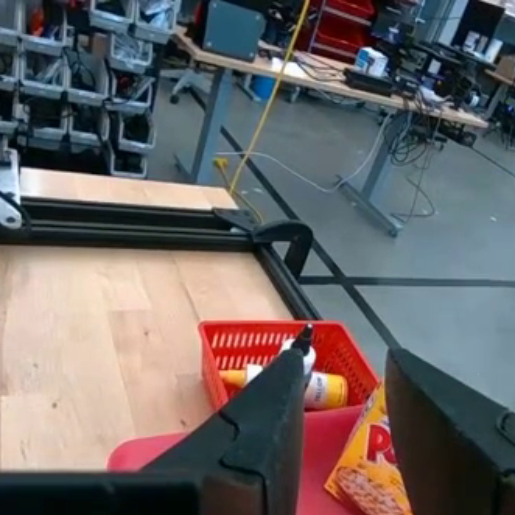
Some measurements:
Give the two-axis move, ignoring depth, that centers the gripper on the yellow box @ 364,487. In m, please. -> right 0.043 m; down 0.224 m
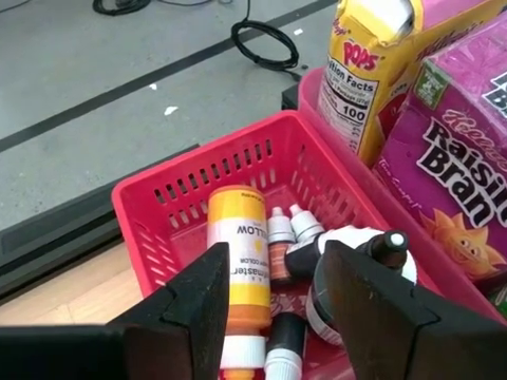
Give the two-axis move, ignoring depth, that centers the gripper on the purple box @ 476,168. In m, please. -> right 0.074 m; up 0.022 m
